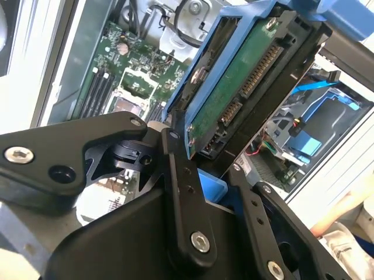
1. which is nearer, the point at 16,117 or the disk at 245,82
The disk at 245,82.
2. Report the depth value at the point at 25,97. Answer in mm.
479 mm.
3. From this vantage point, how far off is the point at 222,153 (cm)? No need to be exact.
12 cm.
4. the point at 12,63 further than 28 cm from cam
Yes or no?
Yes.
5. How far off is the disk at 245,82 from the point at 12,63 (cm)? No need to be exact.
52 cm.
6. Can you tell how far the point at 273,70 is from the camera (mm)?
102 mm.
